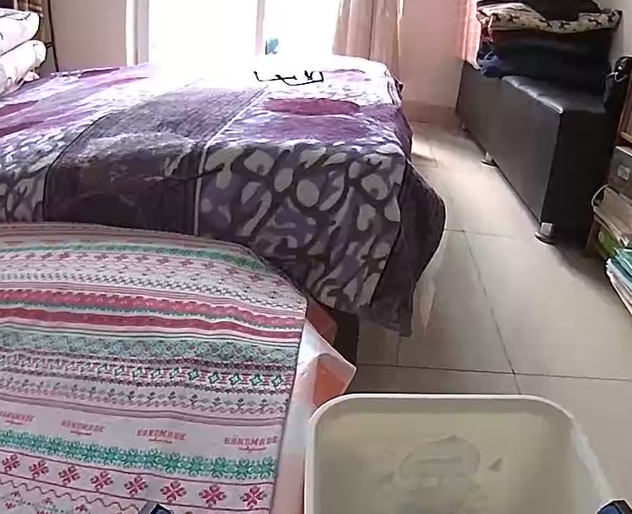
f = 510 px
Q1. Looking at this photo, what's the depth of the point at x=259, y=117? Answer in a sentence.
A1. By my estimate, the point at x=259, y=117 is 0.877 m from the camera.

Q2. Using depth, how far is the point at x=33, y=487 from the point at x=66, y=204? Answer in a sentence.
A2. Going straight from the point at x=33, y=487 to the point at x=66, y=204 covers 0.507 m.

Q3. Next, the distance between the point at x=196, y=160 and the point at x=582, y=460. Answer in a sentence.
A3. The segment joining the point at x=196, y=160 and the point at x=582, y=460 has a length of 0.604 m.

